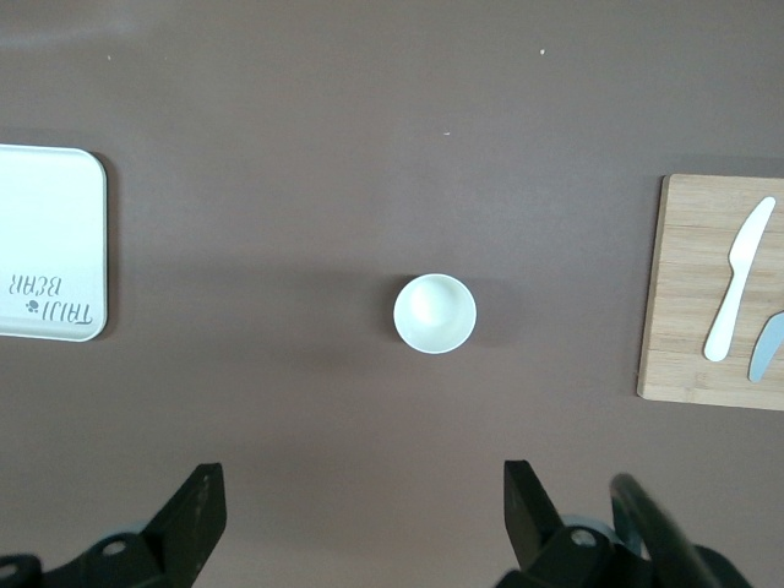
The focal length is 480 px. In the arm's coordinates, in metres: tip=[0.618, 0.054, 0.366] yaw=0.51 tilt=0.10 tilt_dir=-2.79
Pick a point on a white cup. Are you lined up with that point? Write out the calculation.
White cup: at (434, 306)
Where the gripper would land: (411, 320)
Error right in the image ≈ 0.024 m
Error up in the image ≈ 0.012 m
Image right, in the arm's axes = (cos(yaw), sin(yaw)) = (cos(0.51), sin(0.51)) = (0.873, 0.488)
Image up, in the arm's axes = (-sin(yaw), cos(yaw)) = (-0.488, 0.873)
Move = error right × image right + error up × image up = 0.024 × (0.873, 0.488) + 0.012 × (-0.488, 0.873) = (0.015, 0.022) m
New position = tip + move = (0.618, 0.054) + (0.015, 0.022) = (0.633, 0.076) m
Distance to move = √(0.015² + 0.022²) = 0.027 m
Lined up (within 0.02 m)? 0.027 ≥ 0.02, so no
